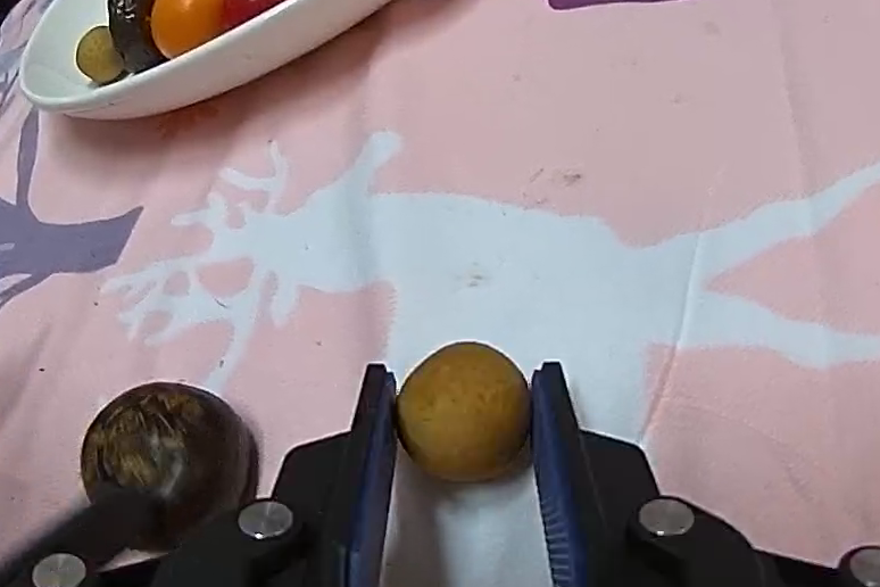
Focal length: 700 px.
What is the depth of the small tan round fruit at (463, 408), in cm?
12.1
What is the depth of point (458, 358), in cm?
11.8
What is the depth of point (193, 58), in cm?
19.7
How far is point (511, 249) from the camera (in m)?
0.160
